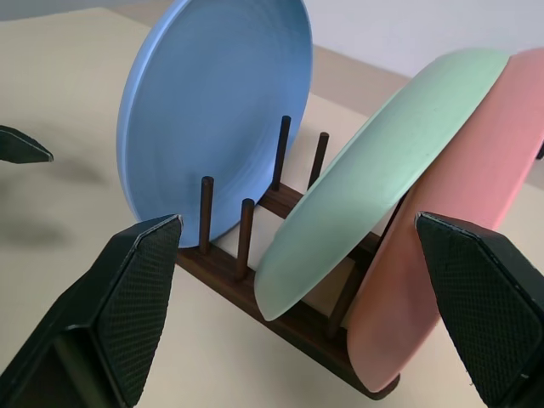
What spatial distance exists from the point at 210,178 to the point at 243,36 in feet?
0.330

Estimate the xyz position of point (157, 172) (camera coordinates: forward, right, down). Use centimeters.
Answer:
(20.6, -6.8, -1.9)

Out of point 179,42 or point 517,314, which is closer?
point 517,314

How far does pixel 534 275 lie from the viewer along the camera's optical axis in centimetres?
6.3

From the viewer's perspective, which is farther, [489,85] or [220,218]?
[220,218]

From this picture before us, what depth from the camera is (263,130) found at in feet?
1.006

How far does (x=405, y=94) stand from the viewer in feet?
0.465

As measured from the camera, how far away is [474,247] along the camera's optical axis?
7.2cm

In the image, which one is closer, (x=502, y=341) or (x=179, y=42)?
(x=502, y=341)

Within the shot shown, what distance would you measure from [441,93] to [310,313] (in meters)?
0.171

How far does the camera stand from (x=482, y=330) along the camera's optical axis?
71 millimetres

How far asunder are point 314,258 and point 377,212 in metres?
0.030

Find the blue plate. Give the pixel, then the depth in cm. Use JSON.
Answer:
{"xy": [218, 110], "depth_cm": 24.2}

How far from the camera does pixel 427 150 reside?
4.49 inches

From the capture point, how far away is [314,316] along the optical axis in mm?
241

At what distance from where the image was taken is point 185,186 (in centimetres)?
24.0

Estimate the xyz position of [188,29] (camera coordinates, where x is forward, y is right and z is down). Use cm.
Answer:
(18.2, -4.3, -9.5)
